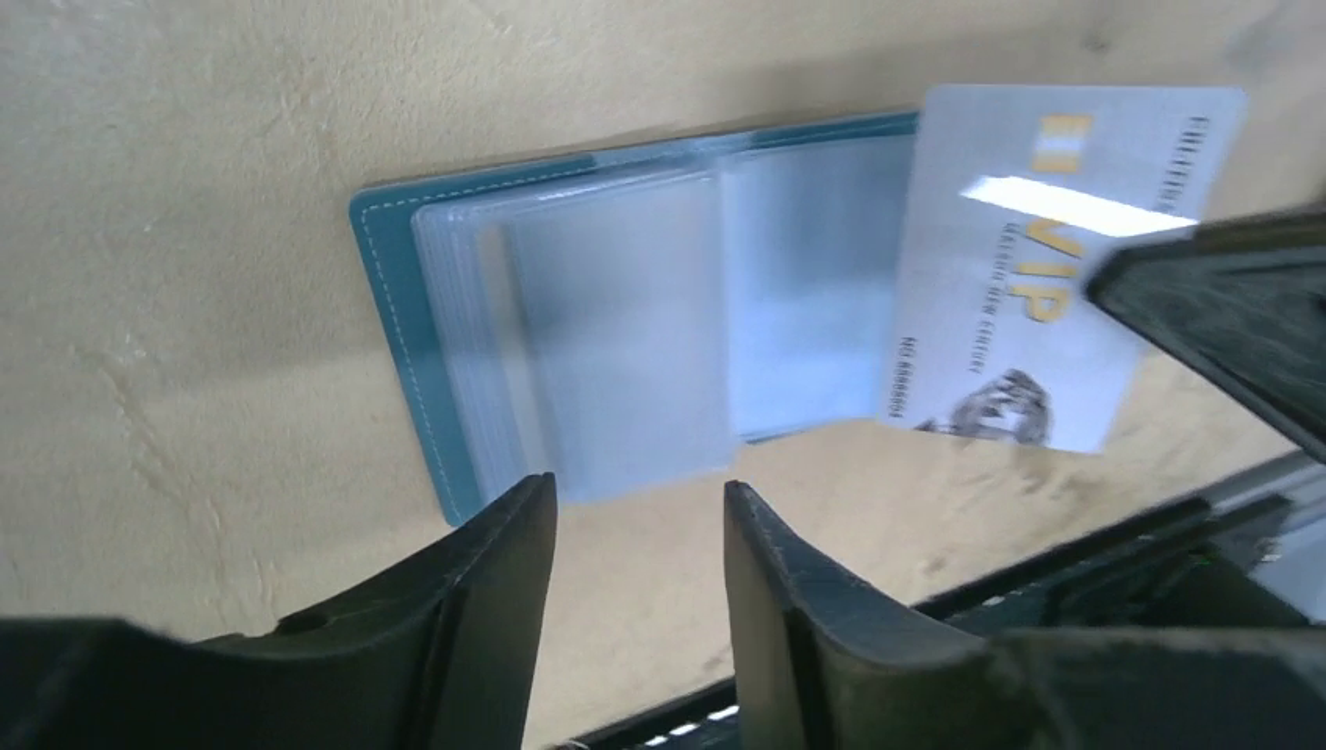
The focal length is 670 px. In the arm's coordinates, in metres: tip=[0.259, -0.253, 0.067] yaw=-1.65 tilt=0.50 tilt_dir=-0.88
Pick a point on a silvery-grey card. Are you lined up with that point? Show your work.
Silvery-grey card: at (1060, 171)
Where the gripper would land: (581, 391)
Error right in the image ~ 0.085 m
Error up in the image ~ 0.066 m
Image right, in the arm's axes = (cos(yaw), sin(yaw)) = (cos(-1.65), sin(-1.65)) = (-0.079, -0.997)
Image up, in the arm's axes = (-sin(yaw), cos(yaw)) = (0.997, -0.079)
Move = error right * image right + error up * image up = 0.085 * (-0.079, -0.997) + 0.066 * (0.997, -0.079) = (0.059, -0.090) m
New position = tip + move = (0.259, -0.253) + (0.059, -0.090) = (0.318, -0.343) m
Distance to move = sqrt(0.059**2 + (-0.090)**2) = 0.108 m
Lined up (within 0.02 m)? 0.108 >= 0.02, so no
